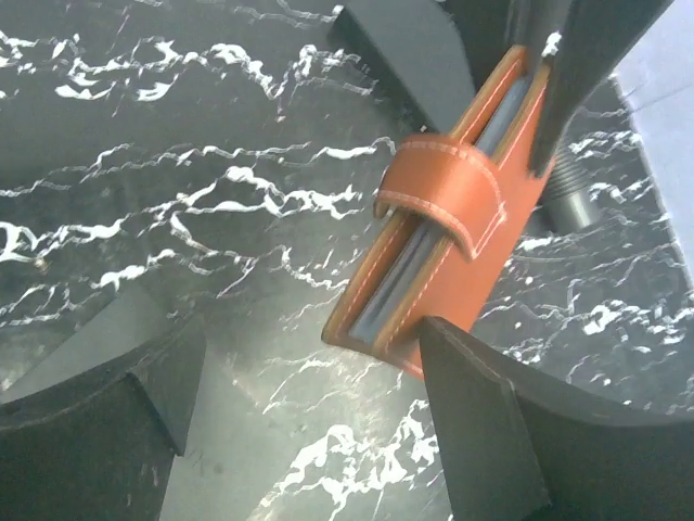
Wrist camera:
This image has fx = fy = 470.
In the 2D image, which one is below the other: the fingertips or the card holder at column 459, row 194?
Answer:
the fingertips
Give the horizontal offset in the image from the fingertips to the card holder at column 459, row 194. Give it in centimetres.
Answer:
right by 5.1 centimetres
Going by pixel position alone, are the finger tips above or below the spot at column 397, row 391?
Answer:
above
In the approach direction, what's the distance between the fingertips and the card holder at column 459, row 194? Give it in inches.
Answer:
about 1.0 inches
